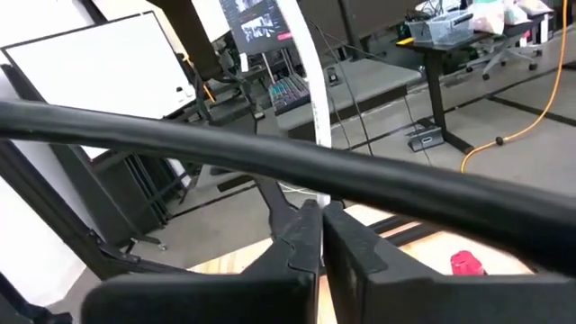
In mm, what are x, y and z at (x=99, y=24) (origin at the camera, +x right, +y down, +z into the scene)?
(-1618, -1146, 2391)

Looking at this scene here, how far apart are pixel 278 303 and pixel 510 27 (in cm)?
227.1

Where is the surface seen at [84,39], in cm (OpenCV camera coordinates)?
(-167.1, -98.2, 228.8)

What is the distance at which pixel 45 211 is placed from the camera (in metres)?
0.494

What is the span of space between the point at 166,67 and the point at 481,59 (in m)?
3.361

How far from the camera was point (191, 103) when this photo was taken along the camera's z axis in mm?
3057

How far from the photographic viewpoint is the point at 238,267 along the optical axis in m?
0.740

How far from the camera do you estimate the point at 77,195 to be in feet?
7.923

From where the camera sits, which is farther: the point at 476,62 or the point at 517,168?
the point at 476,62

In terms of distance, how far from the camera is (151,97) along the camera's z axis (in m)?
2.699

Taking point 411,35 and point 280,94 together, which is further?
point 411,35

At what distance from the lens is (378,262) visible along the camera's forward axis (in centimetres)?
6.2

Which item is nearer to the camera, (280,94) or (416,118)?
(280,94)

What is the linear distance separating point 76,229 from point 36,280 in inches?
102.35

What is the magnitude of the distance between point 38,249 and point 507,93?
14.048 feet

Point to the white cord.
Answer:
[324, 200]

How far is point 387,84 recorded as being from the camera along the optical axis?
876mm

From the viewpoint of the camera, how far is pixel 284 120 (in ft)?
3.089
